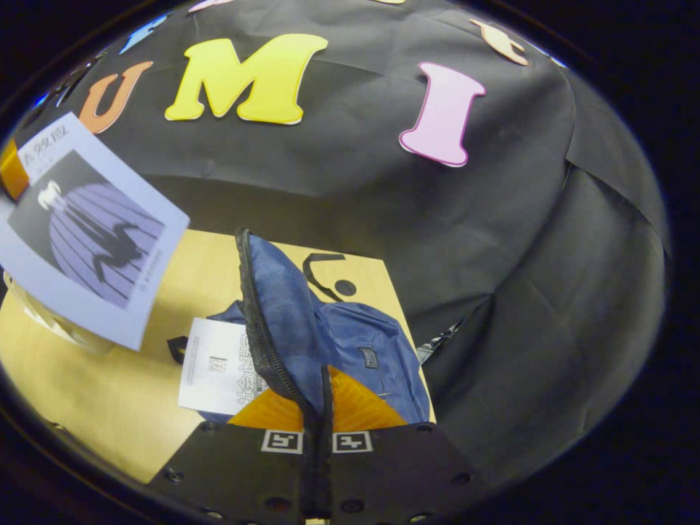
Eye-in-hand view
* **camera depth of the black booth wall @ 509,292:** 69.9 cm
* **the black booth wall @ 509,292 ↔ pixel 522,299 distance:** 6.6 cm
* **larger camera distance pixel 522,299 or pixel 485,185:** pixel 522,299
* **front-most of pixel 483,250, pixel 410,173:** pixel 410,173
* **distance from camera to pixel 246,170:** 48.7 cm
* **distance from camera to pixel 354,448:** 5.5 cm
* **pixel 364,190 distance from lens:** 55.6 cm
